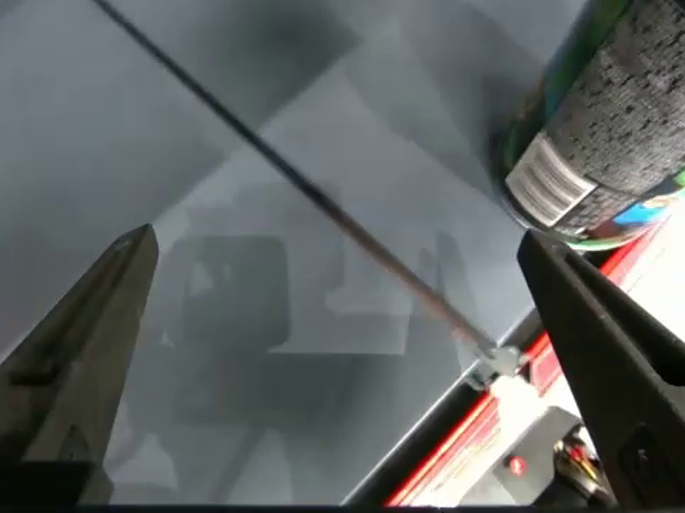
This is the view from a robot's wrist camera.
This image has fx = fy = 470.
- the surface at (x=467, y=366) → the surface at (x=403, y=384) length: 1.0 inches
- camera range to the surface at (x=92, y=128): 8.4 inches
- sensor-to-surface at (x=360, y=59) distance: 8.8 inches
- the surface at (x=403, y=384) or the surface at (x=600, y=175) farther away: the surface at (x=403, y=384)
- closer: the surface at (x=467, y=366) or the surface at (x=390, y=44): the surface at (x=467, y=366)
